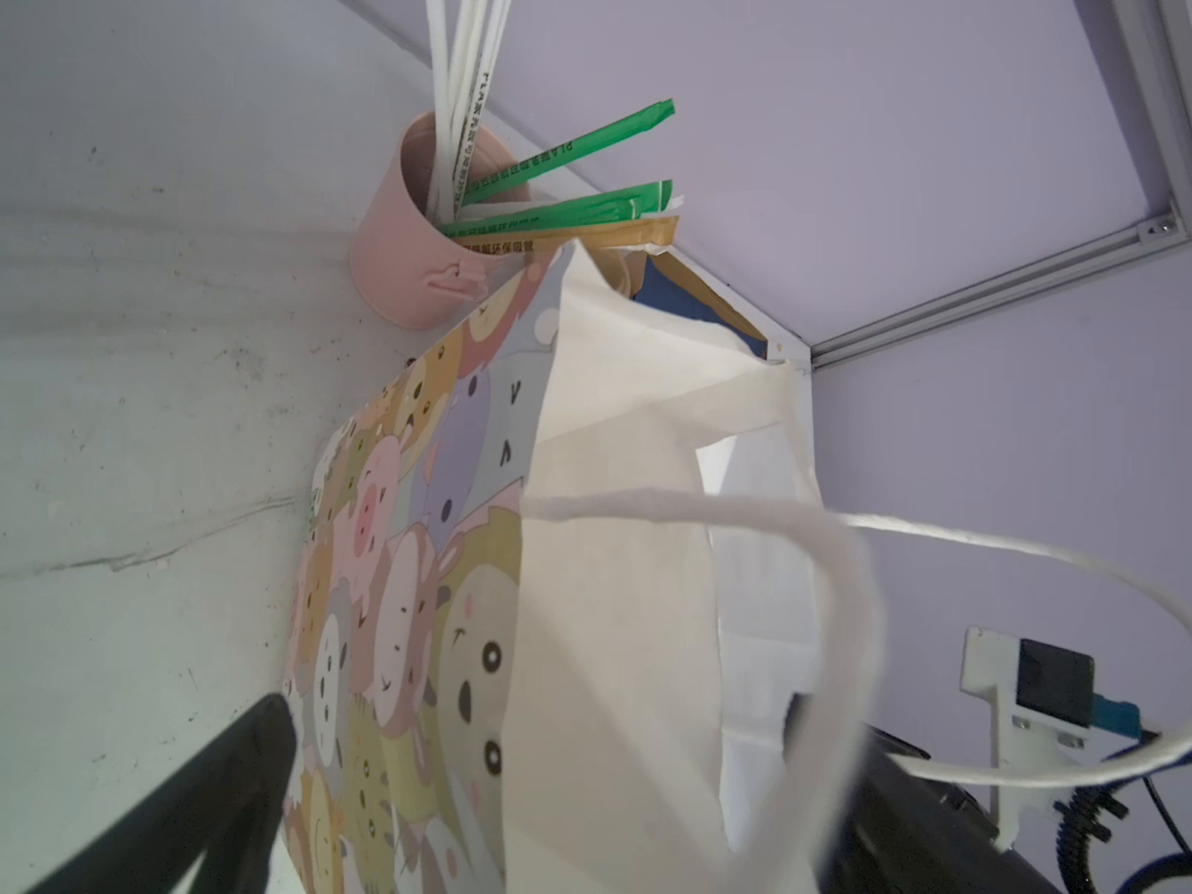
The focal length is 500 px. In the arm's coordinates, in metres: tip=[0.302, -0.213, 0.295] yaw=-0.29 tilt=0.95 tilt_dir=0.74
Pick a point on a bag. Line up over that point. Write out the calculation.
Bag: at (487, 690)
Spot straight below the gripper: (474, 710)
Error right in the image: about 0.000 m
Error up in the image: about 0.005 m
Image right, in the arm's axes = (cos(yaw), sin(yaw)) = (cos(-0.29), sin(-0.29)) = (0.958, -0.286)
Image up, in the arm's axes = (-sin(yaw), cos(yaw)) = (0.286, 0.958)
Move = error right * image right + error up * image up = 0.000 * (0.958, -0.286) + 0.005 * (0.286, 0.958) = (0.001, 0.005) m
Target = tip + move = (0.302, -0.213) + (0.001, 0.005) = (0.303, -0.208) m
Distance to move = sqrt(0.001^2 + 0.005^2) = 0.005 m
Lined up before moving (within 0.02 m)? 0.005 < 0.02, so yes
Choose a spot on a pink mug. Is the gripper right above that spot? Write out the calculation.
Pink mug: at (418, 277)
Spot straight below the gripper: (474, 710)
Error right in the image: about 0.042 m (measured parallel to the ground, though from here the point appears left of the landing spot)
Error up in the image: about 0.218 m
Image right, in the arm's axes = (cos(yaw), sin(yaw)) = (cos(-0.29), sin(-0.29)) = (0.958, -0.286)
Image up, in the arm's axes = (-sin(yaw), cos(yaw)) = (0.286, 0.958)
Move = error right * image right + error up * image up = 0.042 * (0.958, -0.286) + 0.218 * (0.286, 0.958) = (0.103, 0.197) m
Target = tip + move = (0.302, -0.213) + (0.103, 0.197) = (0.405, -0.016) m
Distance to move = sqrt(0.103^2 + 0.197^2) = 0.222 m
Lined up (within 0.02 m)? 0.222 >= 0.02, so no
